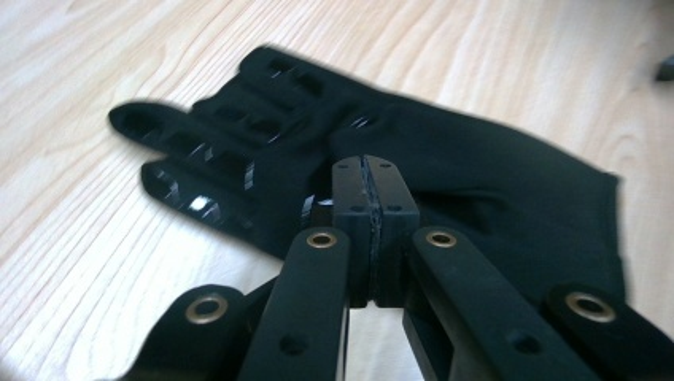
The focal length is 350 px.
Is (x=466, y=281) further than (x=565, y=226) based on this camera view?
No

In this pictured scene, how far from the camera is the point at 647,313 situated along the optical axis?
0.451 feet

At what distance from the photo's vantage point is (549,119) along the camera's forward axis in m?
0.18

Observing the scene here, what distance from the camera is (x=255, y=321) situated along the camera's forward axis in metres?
0.06

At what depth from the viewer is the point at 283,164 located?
0.498ft

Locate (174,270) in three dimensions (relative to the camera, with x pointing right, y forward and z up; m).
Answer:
(-0.064, 0.135, -0.031)

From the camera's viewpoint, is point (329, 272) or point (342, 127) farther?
point (342, 127)

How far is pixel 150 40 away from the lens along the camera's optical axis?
7.30 inches

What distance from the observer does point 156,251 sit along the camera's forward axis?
13.8 cm

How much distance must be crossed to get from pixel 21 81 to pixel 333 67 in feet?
0.51

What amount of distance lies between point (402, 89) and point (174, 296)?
143 millimetres

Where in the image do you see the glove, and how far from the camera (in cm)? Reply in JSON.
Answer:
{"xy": [493, 183], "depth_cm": 15.9}

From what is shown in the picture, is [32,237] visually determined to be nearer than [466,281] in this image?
No

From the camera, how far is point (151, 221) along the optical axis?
5.63 inches

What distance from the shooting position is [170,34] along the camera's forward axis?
18.8cm

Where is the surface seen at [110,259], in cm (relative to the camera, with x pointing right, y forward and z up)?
(-9.0, 13.5, -2.7)

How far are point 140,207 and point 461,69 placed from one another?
0.17 metres

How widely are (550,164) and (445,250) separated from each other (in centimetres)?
12.7
